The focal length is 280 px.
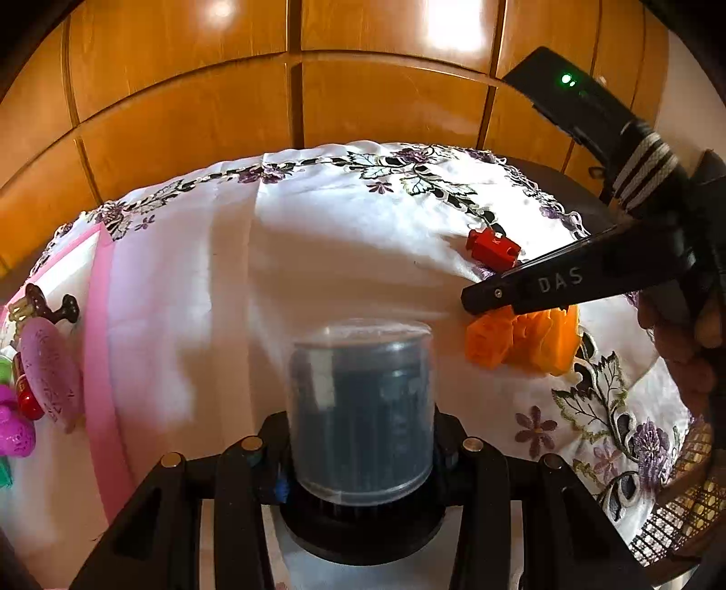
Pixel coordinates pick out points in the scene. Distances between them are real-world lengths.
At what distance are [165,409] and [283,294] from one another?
9.9cm

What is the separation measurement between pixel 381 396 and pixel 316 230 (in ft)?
0.584

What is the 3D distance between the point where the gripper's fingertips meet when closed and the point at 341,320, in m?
0.045

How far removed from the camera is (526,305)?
93 millimetres

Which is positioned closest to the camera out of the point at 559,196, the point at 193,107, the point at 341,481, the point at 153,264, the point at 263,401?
the point at 341,481

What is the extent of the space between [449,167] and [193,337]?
36.4 centimetres

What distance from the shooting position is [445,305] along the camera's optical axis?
174mm

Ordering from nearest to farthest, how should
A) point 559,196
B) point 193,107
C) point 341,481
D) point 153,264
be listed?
point 341,481
point 153,264
point 193,107
point 559,196

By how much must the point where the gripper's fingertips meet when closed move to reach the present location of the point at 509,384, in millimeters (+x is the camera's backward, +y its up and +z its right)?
(-7, -2, 83)

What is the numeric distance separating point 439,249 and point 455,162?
0.232 m

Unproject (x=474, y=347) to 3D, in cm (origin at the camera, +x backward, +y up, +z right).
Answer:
(-14.7, -1.7, 6.4)

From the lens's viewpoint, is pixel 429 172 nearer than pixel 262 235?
No

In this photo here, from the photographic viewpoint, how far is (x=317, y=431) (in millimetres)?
70

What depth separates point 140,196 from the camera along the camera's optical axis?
27.2 cm

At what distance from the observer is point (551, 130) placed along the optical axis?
0.471 meters

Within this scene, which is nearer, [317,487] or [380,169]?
[317,487]

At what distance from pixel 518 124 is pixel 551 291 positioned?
0.641 meters

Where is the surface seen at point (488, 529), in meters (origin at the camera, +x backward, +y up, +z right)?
(-0.043, -0.046, 0.028)

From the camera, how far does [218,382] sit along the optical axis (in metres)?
0.126

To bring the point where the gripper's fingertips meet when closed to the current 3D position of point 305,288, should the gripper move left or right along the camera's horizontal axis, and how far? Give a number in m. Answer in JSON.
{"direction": "left", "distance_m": 0.035}

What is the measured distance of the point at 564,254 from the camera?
7.3 cm

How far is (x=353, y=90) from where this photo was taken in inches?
13.47

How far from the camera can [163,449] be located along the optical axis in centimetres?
9.9

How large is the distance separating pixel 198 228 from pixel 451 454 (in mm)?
251

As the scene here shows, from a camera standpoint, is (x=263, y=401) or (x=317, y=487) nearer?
(x=317, y=487)

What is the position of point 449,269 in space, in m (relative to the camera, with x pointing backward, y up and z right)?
(-0.198, 0.035, 0.066)

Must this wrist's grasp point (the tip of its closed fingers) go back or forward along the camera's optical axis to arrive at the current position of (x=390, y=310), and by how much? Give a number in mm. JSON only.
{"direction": "forward", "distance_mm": 38}
